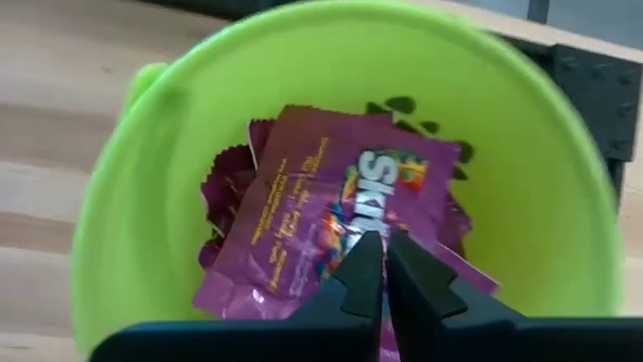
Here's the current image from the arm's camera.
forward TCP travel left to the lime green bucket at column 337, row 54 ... 2 centimeters
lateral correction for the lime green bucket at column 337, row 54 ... left
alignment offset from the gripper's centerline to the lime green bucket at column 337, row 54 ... left by 2 centimeters, up by 6 centimeters
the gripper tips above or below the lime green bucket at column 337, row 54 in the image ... below
